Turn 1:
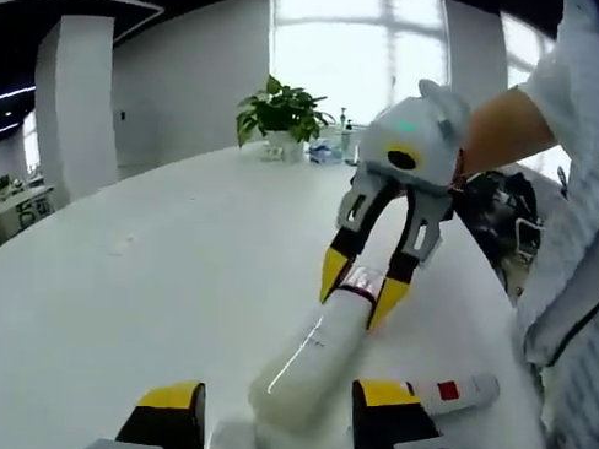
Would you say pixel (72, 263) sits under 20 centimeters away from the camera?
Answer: nope
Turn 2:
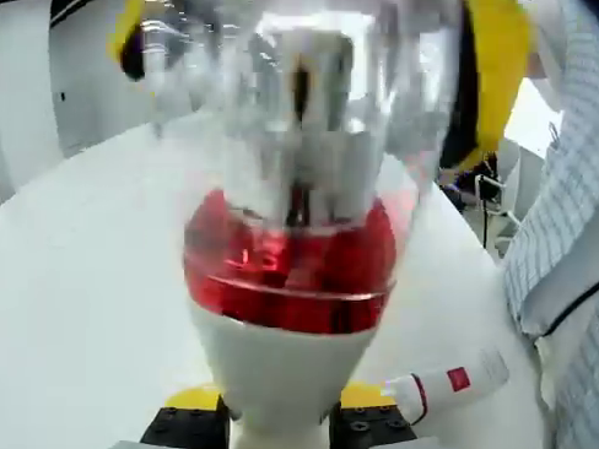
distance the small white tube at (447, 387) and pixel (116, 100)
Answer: approx. 318.1 centimeters
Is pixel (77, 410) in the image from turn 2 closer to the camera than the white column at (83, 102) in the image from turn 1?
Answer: yep
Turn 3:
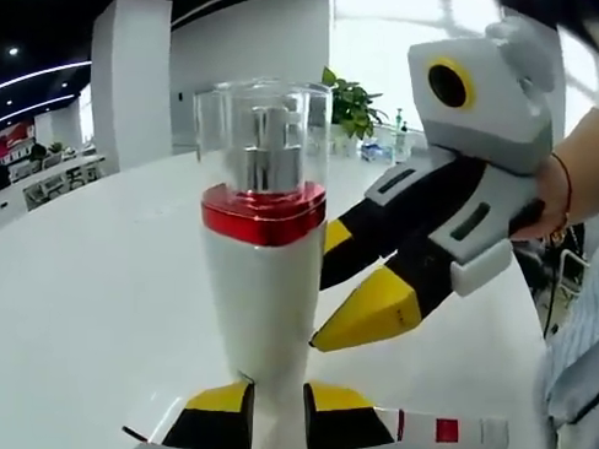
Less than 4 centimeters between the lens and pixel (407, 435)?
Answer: nope
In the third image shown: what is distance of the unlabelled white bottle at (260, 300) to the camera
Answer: approx. 8.3 centimeters
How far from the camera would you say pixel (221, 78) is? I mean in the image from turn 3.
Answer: approx. 271.0 centimeters
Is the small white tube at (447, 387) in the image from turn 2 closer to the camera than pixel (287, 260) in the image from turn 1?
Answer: yep
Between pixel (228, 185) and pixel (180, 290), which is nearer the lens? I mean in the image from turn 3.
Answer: pixel (228, 185)
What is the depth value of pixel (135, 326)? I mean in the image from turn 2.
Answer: approx. 15.7 centimeters
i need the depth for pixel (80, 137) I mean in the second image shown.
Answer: approx. 218.4 centimeters
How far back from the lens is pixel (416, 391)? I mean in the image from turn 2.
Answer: approx. 10.7 centimeters
